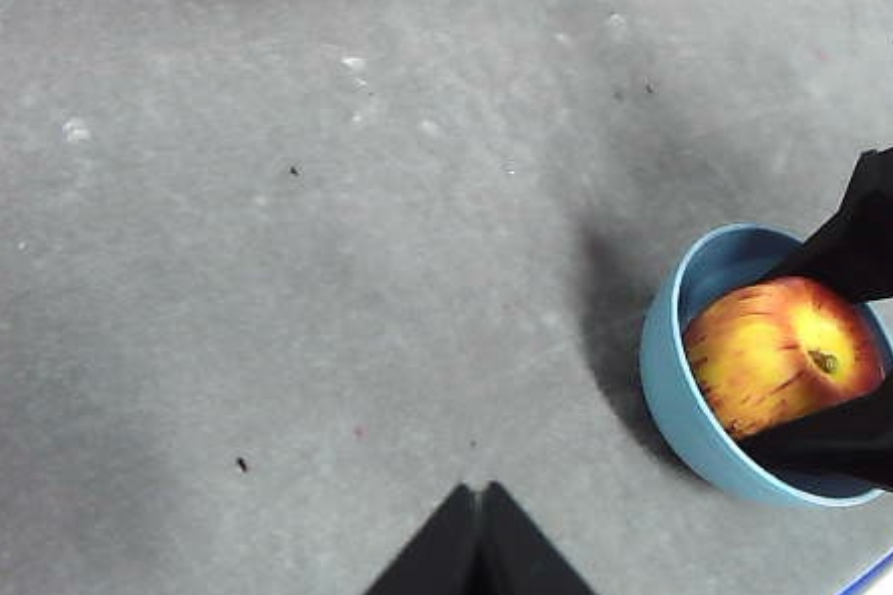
Q1. Suppose the lens faces north horizontally: is the apple more to the east or west of the image centre?
Options: east | west
A1. east

Q2. Which way, left or right, should you tell someone standing in front of the camera and facing it to turn so the blue bowl at 732,257 is straight ahead?
Options: left | right
A2. left

Q3. Would rotating the camera to the right push the apple further from the centre of view?
Options: yes | no
A3. no

